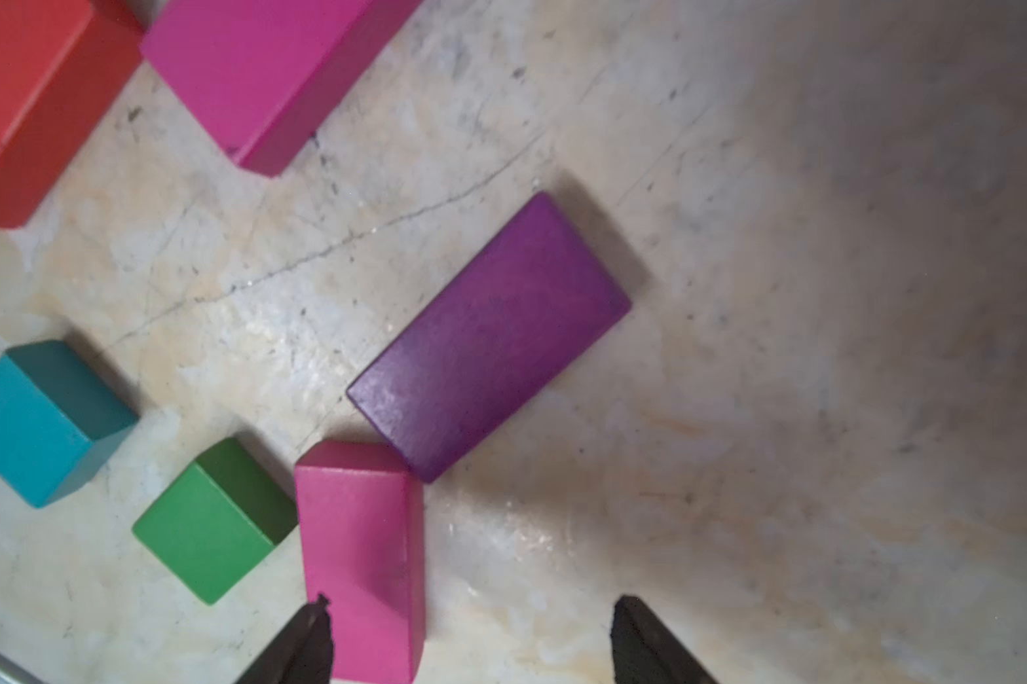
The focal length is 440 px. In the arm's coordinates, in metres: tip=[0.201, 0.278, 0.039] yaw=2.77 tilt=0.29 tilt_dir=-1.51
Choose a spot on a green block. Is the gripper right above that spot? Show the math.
Green block: pixel (214, 520)
Where the gripper would land: (479, 559)
Error right in the image ≈ -0.067 m
Error up in the image ≈ 0.015 m
Image right, in the arm's axes = (cos(yaw), sin(yaw)) = (cos(2.77), sin(2.77)) = (-0.932, 0.363)
Image up, in the arm's axes = (-sin(yaw), cos(yaw)) = (-0.363, -0.932)
Move = error right · image right + error up · image up = -0.067 · (-0.932, 0.363) + 0.015 · (-0.363, -0.932) = (0.057, -0.038) m
New position = tip + move = (0.201, 0.278) + (0.057, -0.038) = (0.258, 0.240) m
Length of the move = √(0.057² + (-0.038)²) = 0.069 m
Lined up (within 0.02 m)? 0.069 ≥ 0.02, so no
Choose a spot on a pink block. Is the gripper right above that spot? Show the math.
Pink block: pixel (361, 565)
Where the gripper would land: (479, 559)
Error right in the image ≈ -0.028 m
Error up in the image ≈ 0.007 m
Image right, in the arm's axes = (cos(yaw), sin(yaw)) = (cos(2.77), sin(2.77)) = (-0.932, 0.363)
Image up, in the arm's axes = (-sin(yaw), cos(yaw)) = (-0.363, -0.932)
Move = error right · image right + error up · image up = -0.028 · (-0.932, 0.363) + 0.007 · (-0.363, -0.932) = (0.024, -0.017) m
New position = tip + move = (0.201, 0.278) + (0.024, -0.017) = (0.225, 0.261) m
Length of the move = √(0.024² + (-0.017)²) = 0.029 m
Lined up (within 0.02 m)? 0.029 ≥ 0.02, so no
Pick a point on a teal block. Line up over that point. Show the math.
Teal block: pixel (43, 422)
Where the gripper would land: (479, 559)
Error right in the image ≈ -0.111 m
Error up in the image ≈ 0.038 m
Image right, in the arm's axes = (cos(yaw), sin(yaw)) = (cos(2.77), sin(2.77)) = (-0.932, 0.363)
Image up, in the arm's axes = (-sin(yaw), cos(yaw)) = (-0.363, -0.932)
Move = error right · image right + error up · image up = -0.111 · (-0.932, 0.363) + 0.038 · (-0.363, -0.932) = (0.090, -0.076) m
New position = tip + move = (0.201, 0.278) + (0.090, -0.076) = (0.291, 0.202) m
Length of the move = √(0.090² + (-0.076)²) = 0.118 m
Lined up before the move (within 0.02 m)? 0.118 ≥ 0.02, so no
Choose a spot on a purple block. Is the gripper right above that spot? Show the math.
Purple block: pixel (489, 336)
Where the gripper would land: (479, 559)
Error right in the image ≈ 0.002 m
Error up in the image ≈ 0.060 m
Image right, in the arm's axes = (cos(yaw), sin(yaw)) = (cos(2.77), sin(2.77)) = (-0.932, 0.363)
Image up, in the arm's axes = (-sin(yaw), cos(yaw)) = (-0.363, -0.932)
Move = error right · image right + error up · image up = 0.002 · (-0.932, 0.363) + 0.060 · (-0.363, -0.932) = (-0.024, -0.055) m
New position = tip + move = (0.201, 0.278) + (-0.024, -0.055) = (0.177, 0.223) m
Length of the move = √((-0.024)² + (-0.055)²) = 0.060 m
Lined up (within 0.02 m)? 0.060 ≥ 0.02, so no
